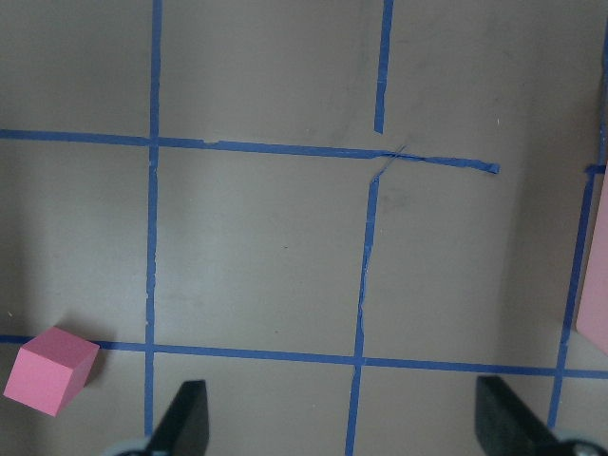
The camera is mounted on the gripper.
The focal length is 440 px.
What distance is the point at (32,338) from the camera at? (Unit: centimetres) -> I'd say 51.3 centimetres.
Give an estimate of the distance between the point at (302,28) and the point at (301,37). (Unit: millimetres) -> Straight line: 9 millimetres.
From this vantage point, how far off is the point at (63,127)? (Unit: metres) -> It's 0.479 metres away.
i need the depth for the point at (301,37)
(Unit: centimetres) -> Its depth is about 46.5 centimetres.
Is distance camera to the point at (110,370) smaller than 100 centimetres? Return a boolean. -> True
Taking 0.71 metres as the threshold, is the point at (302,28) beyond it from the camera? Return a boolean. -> False
